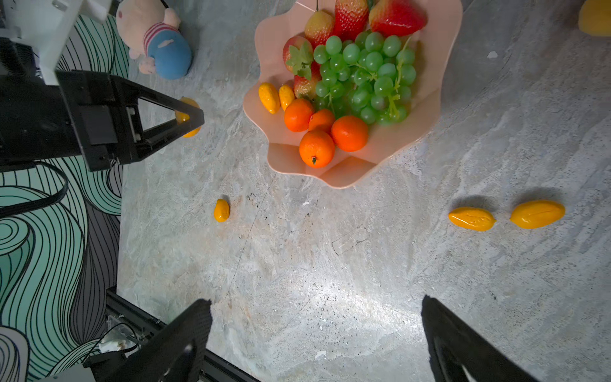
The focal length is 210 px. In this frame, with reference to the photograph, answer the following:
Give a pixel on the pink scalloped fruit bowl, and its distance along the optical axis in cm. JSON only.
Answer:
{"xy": [350, 172], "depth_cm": 24.0}

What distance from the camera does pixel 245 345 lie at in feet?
1.23

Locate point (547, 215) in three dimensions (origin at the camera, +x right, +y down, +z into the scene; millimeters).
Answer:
(206, 22, 190)

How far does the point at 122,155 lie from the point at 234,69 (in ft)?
0.96

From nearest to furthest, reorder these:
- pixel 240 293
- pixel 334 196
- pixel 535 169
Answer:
1. pixel 535 169
2. pixel 334 196
3. pixel 240 293

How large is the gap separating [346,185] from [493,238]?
0.530 ft

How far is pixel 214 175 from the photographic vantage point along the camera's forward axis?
16.57 inches

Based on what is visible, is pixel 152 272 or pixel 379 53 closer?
pixel 379 53

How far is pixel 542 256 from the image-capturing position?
0.21 m

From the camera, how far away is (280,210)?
347mm

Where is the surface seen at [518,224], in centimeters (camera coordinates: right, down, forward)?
(19.3, 3.3, 20.3)

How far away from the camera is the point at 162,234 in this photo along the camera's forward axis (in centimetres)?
49.6

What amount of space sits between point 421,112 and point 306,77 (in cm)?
13.8

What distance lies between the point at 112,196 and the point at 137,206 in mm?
141

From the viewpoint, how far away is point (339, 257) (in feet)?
0.98

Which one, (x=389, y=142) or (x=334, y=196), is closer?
(x=389, y=142)

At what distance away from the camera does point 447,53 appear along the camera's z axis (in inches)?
7.74

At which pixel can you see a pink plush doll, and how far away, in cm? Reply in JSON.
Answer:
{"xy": [158, 43], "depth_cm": 40.0}

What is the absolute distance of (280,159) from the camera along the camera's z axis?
27.8cm
